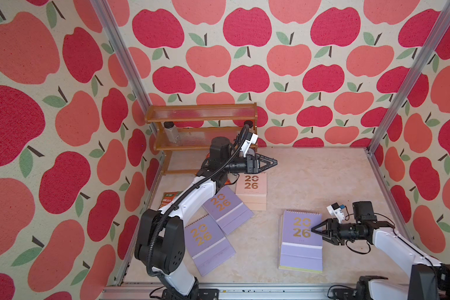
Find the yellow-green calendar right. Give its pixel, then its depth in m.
(280, 267), 0.796 m
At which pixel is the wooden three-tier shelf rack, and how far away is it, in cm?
(185, 134), 118.8 cm
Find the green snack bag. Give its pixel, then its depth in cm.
(167, 197), 100.4 cm
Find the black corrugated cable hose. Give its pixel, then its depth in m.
(229, 161), 0.614 m
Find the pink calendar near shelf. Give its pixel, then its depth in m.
(252, 189), 1.041 m
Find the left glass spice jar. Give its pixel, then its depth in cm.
(170, 128), 98.5 cm
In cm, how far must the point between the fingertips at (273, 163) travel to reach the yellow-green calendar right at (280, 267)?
38.6
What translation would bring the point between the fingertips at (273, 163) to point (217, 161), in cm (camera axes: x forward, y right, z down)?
-9.3, -17.9, -0.4
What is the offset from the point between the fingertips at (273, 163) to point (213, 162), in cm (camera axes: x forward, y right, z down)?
-8.4, -19.6, -0.3
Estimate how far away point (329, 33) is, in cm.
84.1
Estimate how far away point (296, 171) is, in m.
1.126
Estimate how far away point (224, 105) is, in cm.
103.5
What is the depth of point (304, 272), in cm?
80.8
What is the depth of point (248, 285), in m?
0.806
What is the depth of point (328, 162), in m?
1.168
